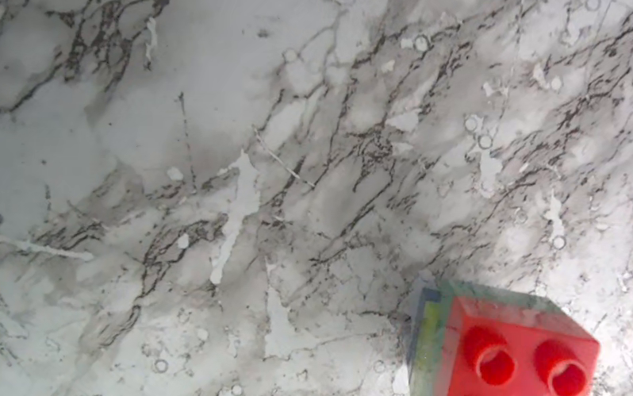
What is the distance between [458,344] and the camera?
4.15 inches

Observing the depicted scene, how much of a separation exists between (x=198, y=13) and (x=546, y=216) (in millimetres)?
141

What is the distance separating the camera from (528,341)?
0.335ft

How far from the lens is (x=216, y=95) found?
203mm

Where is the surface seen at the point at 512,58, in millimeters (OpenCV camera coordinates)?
(71, -46, 189)

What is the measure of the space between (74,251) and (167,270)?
34 millimetres

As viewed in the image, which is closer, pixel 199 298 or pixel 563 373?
pixel 563 373

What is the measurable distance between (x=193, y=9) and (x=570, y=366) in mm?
164

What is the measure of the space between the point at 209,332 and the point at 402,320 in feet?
0.244

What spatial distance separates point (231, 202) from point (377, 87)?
0.217 feet

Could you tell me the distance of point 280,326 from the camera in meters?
0.206

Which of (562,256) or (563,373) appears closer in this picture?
(563,373)

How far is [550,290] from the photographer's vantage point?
19.3 cm

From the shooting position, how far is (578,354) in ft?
0.329

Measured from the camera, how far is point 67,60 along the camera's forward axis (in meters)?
0.208

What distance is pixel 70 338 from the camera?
0.217 m

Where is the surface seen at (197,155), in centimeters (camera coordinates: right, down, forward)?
(-4.0, -1.2, 20.5)

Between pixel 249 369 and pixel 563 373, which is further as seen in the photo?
pixel 249 369

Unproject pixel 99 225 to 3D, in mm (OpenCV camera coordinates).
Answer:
(-76, 12, 212)

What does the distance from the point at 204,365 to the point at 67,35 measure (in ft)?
0.388

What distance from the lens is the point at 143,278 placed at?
21.1cm
